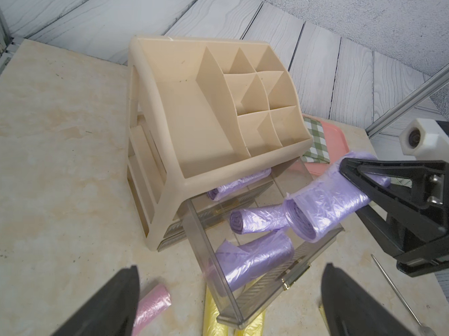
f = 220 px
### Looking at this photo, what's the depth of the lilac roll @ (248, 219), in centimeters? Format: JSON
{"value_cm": 26.6}

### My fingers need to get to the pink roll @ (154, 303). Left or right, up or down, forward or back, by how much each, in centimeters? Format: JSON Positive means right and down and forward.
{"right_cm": -10.4, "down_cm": 25.9, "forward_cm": 13.9}

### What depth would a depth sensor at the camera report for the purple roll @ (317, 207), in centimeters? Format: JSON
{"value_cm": 20.1}

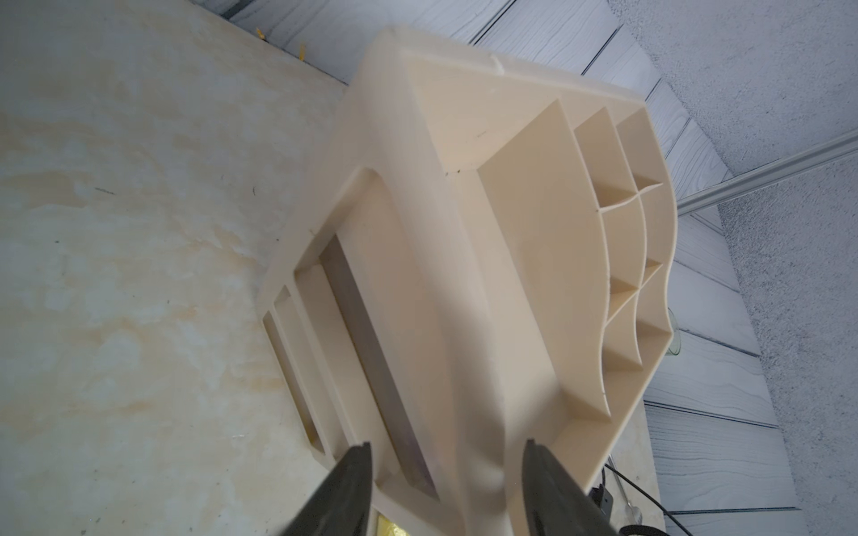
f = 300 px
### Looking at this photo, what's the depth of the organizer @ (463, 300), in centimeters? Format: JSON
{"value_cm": 7.5}

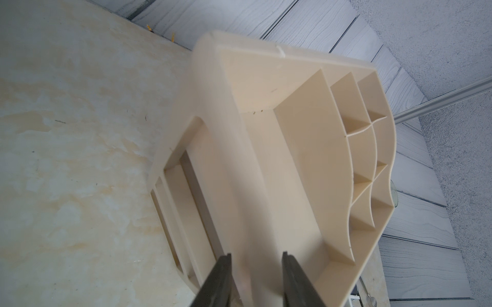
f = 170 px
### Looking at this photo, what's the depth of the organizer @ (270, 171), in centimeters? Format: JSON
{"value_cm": 14.2}

